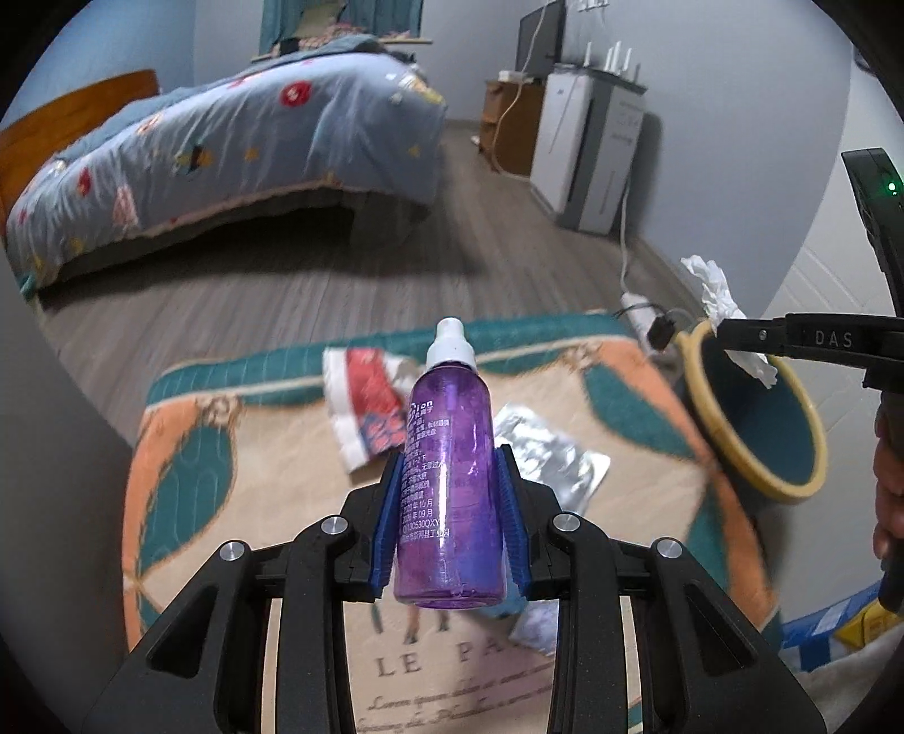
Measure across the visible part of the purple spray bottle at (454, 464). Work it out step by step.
Physical size ≈ 2.9 cm
Edges: (404, 463), (495, 465)
Size in the image = sqrt((495 - 404)^2 + (465 - 463)^2) = 91 px
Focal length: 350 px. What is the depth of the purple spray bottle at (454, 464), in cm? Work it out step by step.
Depth = focal length * physical size / size in the image = 350 * 2.9 / 91 = 11.2 cm
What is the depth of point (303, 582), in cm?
5.6
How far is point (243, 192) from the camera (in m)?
0.667
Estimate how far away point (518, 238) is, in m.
1.010
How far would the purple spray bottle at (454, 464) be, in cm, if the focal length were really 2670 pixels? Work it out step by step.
Depth = focal length * physical size / size in the image = 2670 * 2.9 / 91 = 85.1 cm
